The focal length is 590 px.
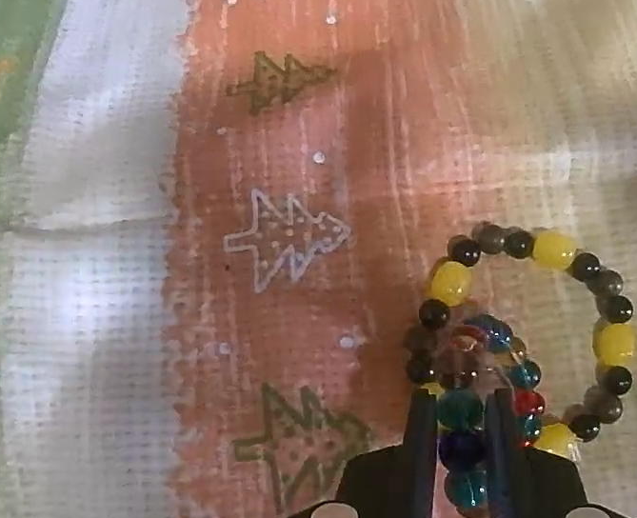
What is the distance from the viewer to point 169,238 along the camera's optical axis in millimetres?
197

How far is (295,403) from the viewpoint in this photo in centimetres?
17.4

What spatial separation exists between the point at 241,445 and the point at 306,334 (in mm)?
40

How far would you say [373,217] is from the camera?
194 millimetres

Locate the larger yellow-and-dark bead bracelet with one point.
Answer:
(545, 326)

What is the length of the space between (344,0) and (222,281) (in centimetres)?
12.8

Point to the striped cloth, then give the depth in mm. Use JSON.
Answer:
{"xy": [69, 116], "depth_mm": 218}

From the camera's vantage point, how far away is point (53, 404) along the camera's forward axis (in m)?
0.177

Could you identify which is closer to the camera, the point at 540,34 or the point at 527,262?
the point at 527,262

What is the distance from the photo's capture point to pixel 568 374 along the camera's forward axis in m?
0.168

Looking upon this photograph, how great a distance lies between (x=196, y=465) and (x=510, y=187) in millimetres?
137

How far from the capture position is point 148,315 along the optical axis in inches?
7.37

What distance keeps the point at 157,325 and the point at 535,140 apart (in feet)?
0.473

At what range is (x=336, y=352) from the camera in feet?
0.588

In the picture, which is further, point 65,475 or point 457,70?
point 457,70

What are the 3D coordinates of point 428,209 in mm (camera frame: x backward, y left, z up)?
(-193, -37, 17)

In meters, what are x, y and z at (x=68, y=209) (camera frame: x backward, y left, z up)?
(-0.201, 0.093, 0.018)

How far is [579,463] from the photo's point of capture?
0.158 m

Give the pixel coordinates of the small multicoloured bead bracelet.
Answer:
(478,392)

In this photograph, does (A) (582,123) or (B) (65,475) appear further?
(A) (582,123)
